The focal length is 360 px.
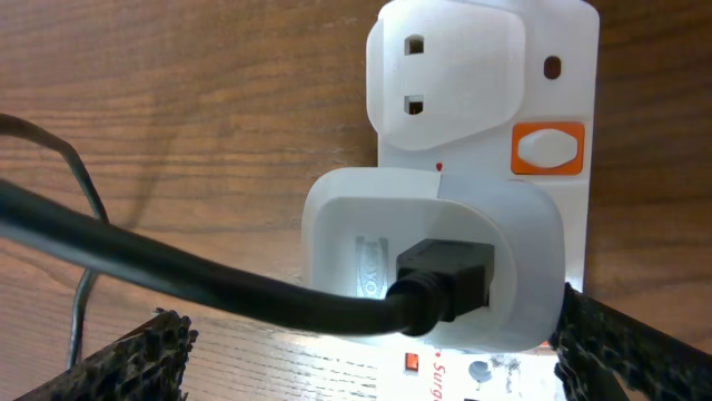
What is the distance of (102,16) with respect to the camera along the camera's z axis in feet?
0.641

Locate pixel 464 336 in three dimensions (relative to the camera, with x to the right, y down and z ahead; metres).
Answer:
(0.027, 0.033, 0.087)

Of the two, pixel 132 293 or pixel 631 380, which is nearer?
pixel 631 380

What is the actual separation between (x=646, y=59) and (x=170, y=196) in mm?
211

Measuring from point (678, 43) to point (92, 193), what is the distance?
0.275m

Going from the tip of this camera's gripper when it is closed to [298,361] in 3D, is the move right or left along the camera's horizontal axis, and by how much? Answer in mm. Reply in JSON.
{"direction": "left", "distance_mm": 26}

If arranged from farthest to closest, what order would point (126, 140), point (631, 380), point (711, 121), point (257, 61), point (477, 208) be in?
point (126, 140) > point (257, 61) > point (711, 121) > point (477, 208) > point (631, 380)

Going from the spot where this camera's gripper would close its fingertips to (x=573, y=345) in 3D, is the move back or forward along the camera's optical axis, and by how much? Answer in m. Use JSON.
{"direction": "back", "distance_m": 0.020}

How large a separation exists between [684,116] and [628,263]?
5.1 centimetres

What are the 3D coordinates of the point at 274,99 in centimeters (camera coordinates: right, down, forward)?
(-3.6, -4.5, 16.5)

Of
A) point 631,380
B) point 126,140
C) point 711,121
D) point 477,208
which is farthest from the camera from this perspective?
point 126,140

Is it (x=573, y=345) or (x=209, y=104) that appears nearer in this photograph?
(x=573, y=345)

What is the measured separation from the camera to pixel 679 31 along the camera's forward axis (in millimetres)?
114

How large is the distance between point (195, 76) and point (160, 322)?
133mm

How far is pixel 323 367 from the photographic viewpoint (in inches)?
6.68

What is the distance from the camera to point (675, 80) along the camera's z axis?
0.379ft

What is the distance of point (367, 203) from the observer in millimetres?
92

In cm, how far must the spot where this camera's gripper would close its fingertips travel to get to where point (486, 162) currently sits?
6.4

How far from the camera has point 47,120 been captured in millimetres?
219

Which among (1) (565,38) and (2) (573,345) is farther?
(1) (565,38)

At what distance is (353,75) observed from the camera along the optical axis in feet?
0.496

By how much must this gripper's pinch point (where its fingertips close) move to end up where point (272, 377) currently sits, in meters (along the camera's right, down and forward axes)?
(-0.040, 0.054, 0.085)

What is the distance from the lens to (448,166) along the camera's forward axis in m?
0.116

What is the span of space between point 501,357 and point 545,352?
1.39 inches

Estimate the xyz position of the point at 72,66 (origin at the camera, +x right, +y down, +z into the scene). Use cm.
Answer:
(-16.2, -7.7, 20.7)

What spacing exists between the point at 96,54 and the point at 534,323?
0.804ft

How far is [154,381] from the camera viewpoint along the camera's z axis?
8.4 cm
